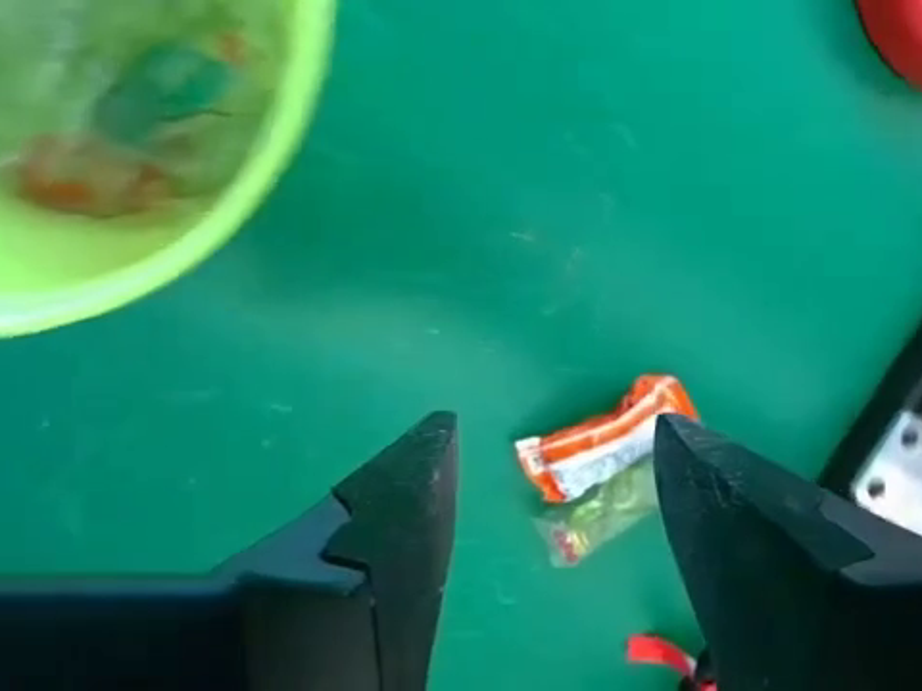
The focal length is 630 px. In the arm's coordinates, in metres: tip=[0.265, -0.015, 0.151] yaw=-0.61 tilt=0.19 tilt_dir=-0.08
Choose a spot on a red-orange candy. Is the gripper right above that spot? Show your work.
Red-orange candy: at (604, 446)
Where the gripper would land: (477, 286)
Error right in the picture ≈ 0.053 m
Error up in the picture ≈ -0.068 m
Picture right, in the arm's axes = (cos(yaw), sin(yaw)) = (cos(-0.61), sin(-0.61)) = (0.820, -0.573)
Picture up, in the arm's axes = (-sin(yaw), cos(yaw)) = (0.573, 0.820)
Move = error right × picture right + error up × picture up = 0.053 × (0.820, -0.573) + (-0.068) × (0.573, 0.820) = (0.004, -0.086) m
Goal = tip + move = (0.265, -0.015) + (0.004, -0.086) = (0.269, -0.101) m
Distance to move = √(0.004² + (-0.086)²) = 0.086 m
Lined up (within 0.02 m)? 0.086 ≥ 0.02, so no
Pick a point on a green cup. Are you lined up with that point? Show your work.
Green cup: at (95, 156)
Where the gripper would land: (477, 286)
Error right in the picture ≈ -0.122 m
Error up in the picture ≈ 0.053 m
Picture right, in the arm's axes = (cos(yaw), sin(yaw)) = (cos(-0.61), sin(-0.61)) = (0.820, -0.573)
Picture up, in the arm's axes = (-sin(yaw), cos(yaw)) = (0.573, 0.820)
Move = error right × picture right + error up × picture up = -0.122 × (0.820, -0.573) + 0.053 × (0.573, 0.820) = (-0.070, 0.113) m
Goal = tip + move = (0.265, -0.015) + (-0.070, 0.113) = (0.195, 0.098) m
Distance to move = √((-0.070)² + 0.113²) = 0.133 m
Lined up (within 0.02 m)? 0.133 ≥ 0.02, so no
